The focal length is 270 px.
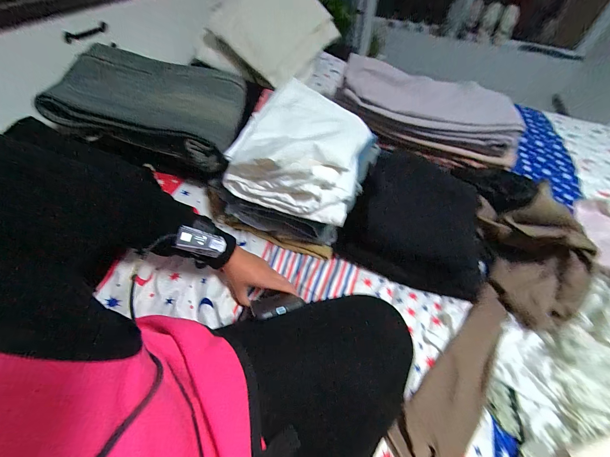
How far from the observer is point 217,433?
11.51 inches

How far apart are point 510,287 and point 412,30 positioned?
8.471ft

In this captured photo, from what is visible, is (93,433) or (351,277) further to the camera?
(351,277)

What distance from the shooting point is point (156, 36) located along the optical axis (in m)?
0.818

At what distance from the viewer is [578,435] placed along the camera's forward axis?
37.8cm

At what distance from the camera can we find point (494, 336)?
1.592ft

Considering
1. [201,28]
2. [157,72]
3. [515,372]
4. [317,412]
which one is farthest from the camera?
[201,28]

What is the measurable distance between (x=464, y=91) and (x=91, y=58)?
0.902 metres

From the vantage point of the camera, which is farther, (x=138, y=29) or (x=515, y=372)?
(x=138, y=29)

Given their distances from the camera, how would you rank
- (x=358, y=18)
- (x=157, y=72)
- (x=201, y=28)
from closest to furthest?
1. (x=157, y=72)
2. (x=201, y=28)
3. (x=358, y=18)

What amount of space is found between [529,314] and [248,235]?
57.1 cm

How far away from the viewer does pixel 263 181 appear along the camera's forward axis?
1.593 feet

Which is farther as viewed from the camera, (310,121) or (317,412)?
(310,121)

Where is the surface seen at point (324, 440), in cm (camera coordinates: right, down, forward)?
(2.6, 29.0, 36.9)

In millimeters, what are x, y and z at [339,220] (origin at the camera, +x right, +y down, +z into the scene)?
(64, -15, 494)

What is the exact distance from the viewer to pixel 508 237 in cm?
55.3

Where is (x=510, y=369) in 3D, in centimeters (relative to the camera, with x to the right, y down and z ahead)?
(34.2, 23.5, 44.8)

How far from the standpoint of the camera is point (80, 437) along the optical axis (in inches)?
5.61

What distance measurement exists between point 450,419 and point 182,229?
0.487 m

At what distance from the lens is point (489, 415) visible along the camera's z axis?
1.353 ft

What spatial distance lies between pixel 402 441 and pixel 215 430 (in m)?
0.269

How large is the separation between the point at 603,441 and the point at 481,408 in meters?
0.142

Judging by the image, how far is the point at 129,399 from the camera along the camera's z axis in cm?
17.7
